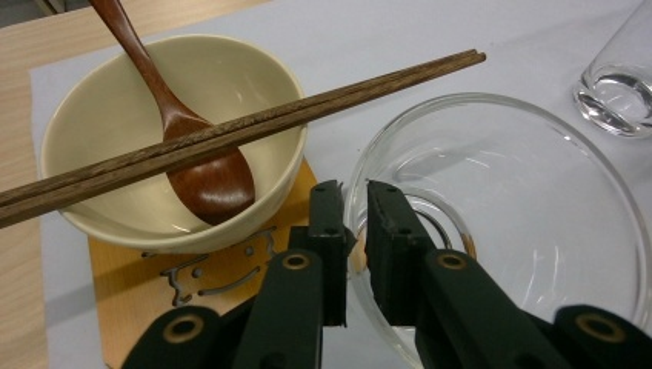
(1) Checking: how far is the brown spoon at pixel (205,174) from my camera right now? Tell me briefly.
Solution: The brown spoon at pixel (205,174) sits 180mm from the camera.
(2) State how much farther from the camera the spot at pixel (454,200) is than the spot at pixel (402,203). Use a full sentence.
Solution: The distance from the camera to the spot at pixel (454,200) exceeds that to the spot at pixel (402,203) by 92mm.
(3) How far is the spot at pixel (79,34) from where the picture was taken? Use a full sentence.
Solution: The distance from the camera to the spot at pixel (79,34) is 315mm.
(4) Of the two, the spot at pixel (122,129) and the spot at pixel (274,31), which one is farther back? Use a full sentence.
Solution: Comparing the spot at pixel (122,129) with the spot at pixel (274,31), the object at greater depth is the spot at pixel (274,31).
